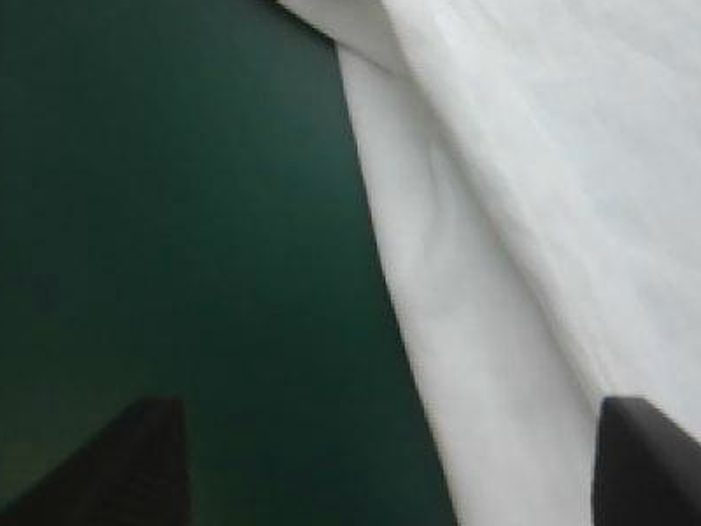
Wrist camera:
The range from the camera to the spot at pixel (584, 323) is 21 cm.
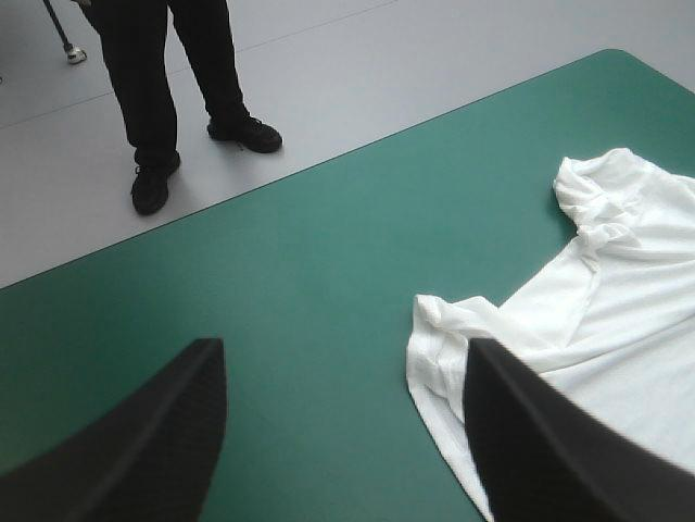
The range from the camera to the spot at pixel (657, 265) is 59 cm.
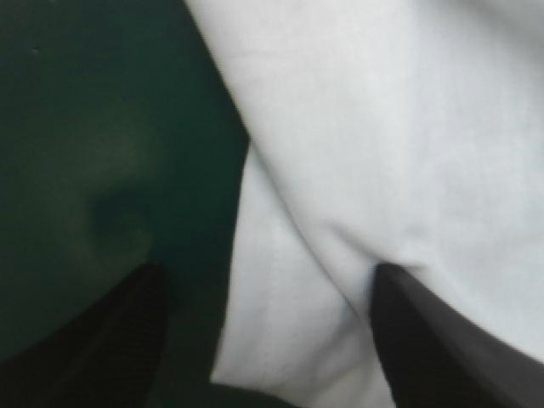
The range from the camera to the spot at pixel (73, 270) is 12 cm.
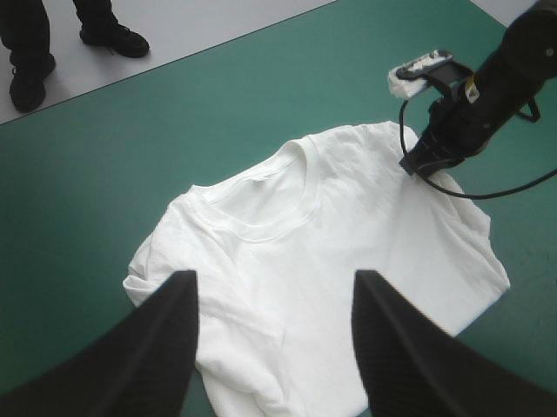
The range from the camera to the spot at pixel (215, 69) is 66 cm.
